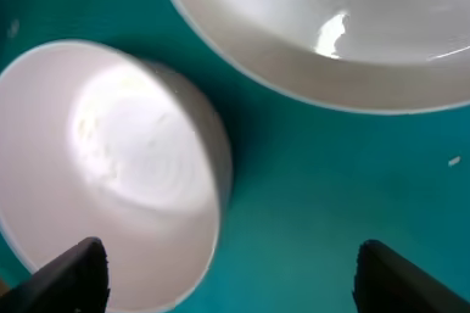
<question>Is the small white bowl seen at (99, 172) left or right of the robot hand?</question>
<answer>left</answer>
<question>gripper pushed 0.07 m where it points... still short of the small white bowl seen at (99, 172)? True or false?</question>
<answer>true</answer>
